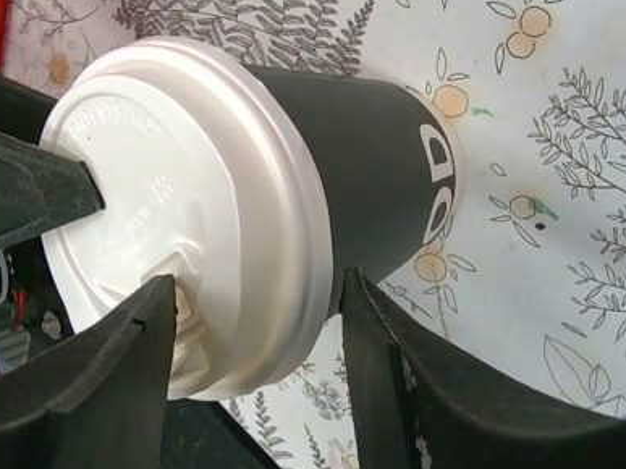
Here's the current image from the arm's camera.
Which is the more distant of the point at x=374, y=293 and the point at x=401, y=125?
the point at x=401, y=125
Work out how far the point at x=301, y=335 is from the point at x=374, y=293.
approximately 21 millimeters
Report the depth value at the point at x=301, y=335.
approximately 142 millimeters
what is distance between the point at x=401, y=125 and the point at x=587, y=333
approximately 91 millimeters
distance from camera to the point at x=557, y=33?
approximately 195 millimeters
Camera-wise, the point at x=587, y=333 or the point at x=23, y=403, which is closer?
the point at x=23, y=403
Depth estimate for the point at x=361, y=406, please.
approximately 122 millimeters
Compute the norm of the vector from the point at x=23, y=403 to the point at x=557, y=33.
approximately 181 millimeters
